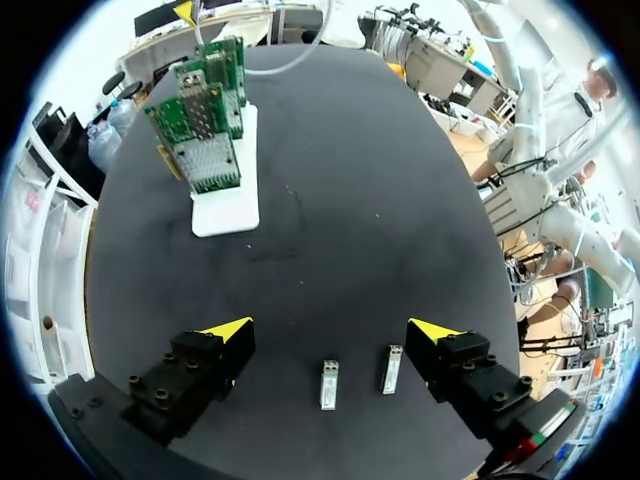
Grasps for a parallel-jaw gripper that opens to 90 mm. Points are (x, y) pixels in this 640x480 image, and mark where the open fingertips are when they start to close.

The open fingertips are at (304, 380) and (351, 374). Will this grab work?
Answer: Yes

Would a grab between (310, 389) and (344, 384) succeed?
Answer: Yes

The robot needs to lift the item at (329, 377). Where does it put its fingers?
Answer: [[309, 386], [345, 384]]

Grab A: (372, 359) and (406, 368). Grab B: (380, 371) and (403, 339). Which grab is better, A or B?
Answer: A

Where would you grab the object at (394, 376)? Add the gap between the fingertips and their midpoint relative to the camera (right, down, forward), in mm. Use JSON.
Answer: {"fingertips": [[374, 370], [403, 368]], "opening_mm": 36, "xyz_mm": [65, 136, 193]}

